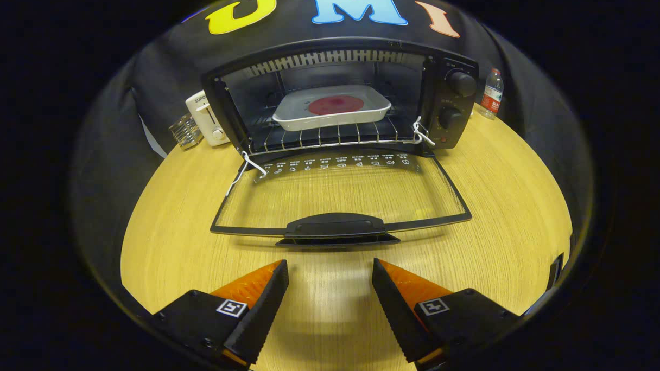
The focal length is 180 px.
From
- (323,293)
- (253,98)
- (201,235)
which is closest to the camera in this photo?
(323,293)

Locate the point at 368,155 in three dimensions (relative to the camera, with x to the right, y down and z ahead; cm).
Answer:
(5.4, -4.9, 24.0)

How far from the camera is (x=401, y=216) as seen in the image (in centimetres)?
17.6

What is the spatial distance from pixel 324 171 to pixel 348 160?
0.04 m

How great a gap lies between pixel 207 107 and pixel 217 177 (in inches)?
5.81

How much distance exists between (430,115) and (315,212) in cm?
20.3

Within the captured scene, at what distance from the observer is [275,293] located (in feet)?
0.31

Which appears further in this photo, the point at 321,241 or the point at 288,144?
the point at 288,144

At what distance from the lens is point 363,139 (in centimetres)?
20.6

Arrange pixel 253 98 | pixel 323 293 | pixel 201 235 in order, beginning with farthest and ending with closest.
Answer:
pixel 253 98, pixel 201 235, pixel 323 293

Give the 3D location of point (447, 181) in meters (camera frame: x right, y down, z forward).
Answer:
(0.124, -0.005, 0.155)

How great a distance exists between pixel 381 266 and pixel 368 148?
0.563 feet

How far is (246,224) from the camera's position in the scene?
6.98 inches

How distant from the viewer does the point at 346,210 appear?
0.18 metres

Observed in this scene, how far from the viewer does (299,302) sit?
12.3 cm

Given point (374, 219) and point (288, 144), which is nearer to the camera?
point (374, 219)

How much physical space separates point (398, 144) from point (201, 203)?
11.48 inches

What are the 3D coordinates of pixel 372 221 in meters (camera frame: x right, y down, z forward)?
(0.034, 0.033, 0.135)

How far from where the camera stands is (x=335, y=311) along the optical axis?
0.12m

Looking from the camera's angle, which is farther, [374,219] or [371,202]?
[371,202]

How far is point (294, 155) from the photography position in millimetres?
230

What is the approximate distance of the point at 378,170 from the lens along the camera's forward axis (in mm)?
221

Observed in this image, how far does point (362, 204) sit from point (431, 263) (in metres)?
0.11
